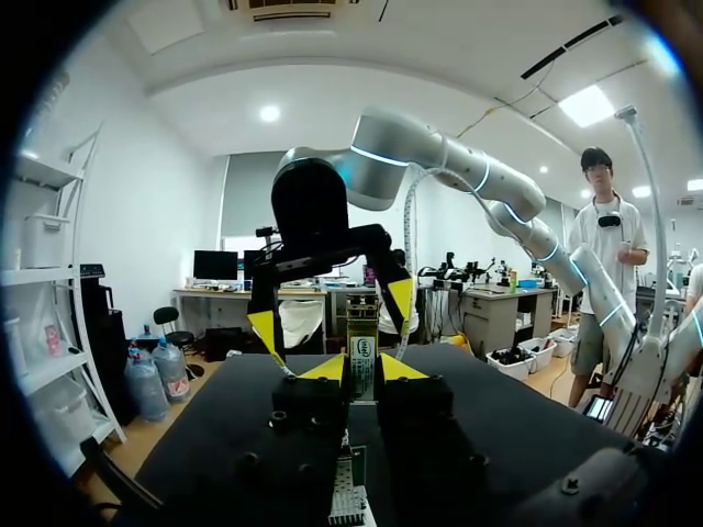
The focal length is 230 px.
Not the pixel distance, the real one: how far is the optical module at (363, 346) from the surface at (547, 339)? Tell me briefly. -> About 97.7 inches apart.
Does the gap between the lens and the surface at (424, 363) exceed 36 inches? Answer yes or no. -> No.
What's the camera depth reading for the optical module at (363, 346)? Tell me briefly. -> It's roughly 4.4 inches from the lens.
